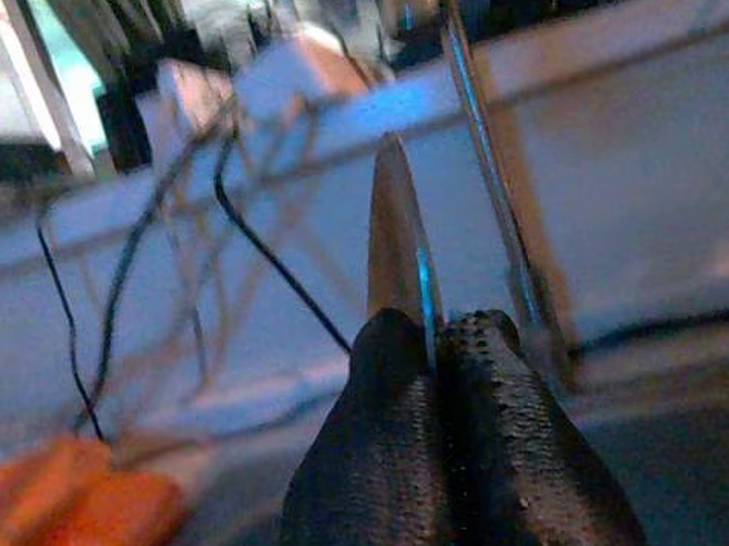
Of the two, pixel (430,397) and pixel (622,114), the one nearest the camera is pixel (430,397).
Looking at pixel (347,486) and pixel (71,321), the one further back is pixel (71,321).
Measured point to point, pixel (157,77) and pixel (313,453) are 537 mm apart.
The range from the camera to pixel (157,77) is 541 mm.
